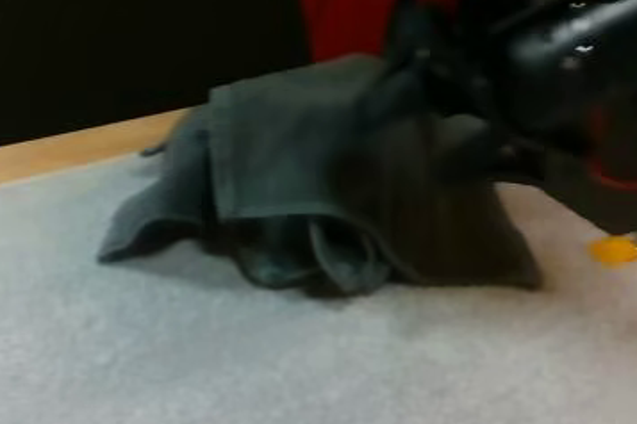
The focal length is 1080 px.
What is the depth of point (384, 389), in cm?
66.0
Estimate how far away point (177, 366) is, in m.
0.66
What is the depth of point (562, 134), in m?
0.60
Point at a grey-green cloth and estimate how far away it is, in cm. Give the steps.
Location: (323, 196)
Edge pixels: (312, 66), (321, 289)
Size in the image = sqrt((321 - 312)^2 + (289 - 66)^2) = 223 px
Physical size: about 15.7 cm
Distance = focal length * physical size / size in the image = 1080 * 15.7 / 223 = 76.0 cm
